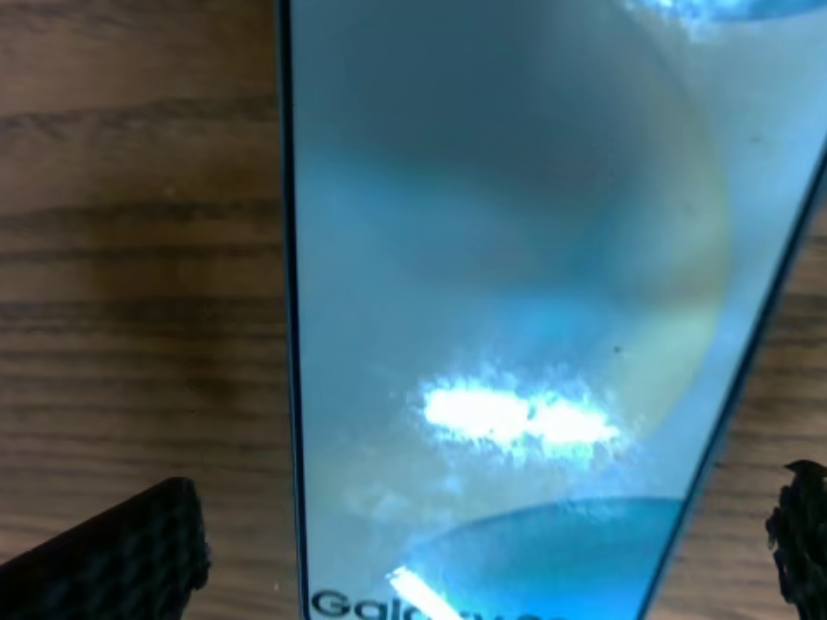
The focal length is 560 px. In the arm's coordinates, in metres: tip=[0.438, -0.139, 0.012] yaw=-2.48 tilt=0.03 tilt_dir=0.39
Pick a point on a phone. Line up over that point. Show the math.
Phone: at (562, 155)
Where the gripper would land: (470, 459)
Error right in the picture ≈ 0.013 m
Error up in the picture ≈ 0.057 m
Picture right, in the arm's axes = (cos(yaw), sin(yaw)) = (cos(-2.48), sin(-2.48)) = (-0.789, -0.614)
Picture up, in the arm's axes = (-sin(yaw), cos(yaw)) = (0.614, -0.789)
Move = error right × picture right + error up × picture up = 0.013 × (-0.789, -0.614) + 0.057 × (0.614, -0.789) = (0.025, -0.053) m
New position = tip + move = (0.438, -0.139) + (0.025, -0.053) = (0.463, -0.192) m
Length of the move = √(0.025² + (-0.053)²) = 0.059 m
Lined up before the move (within 0.02 m)? 0.059 ≥ 0.02, so no
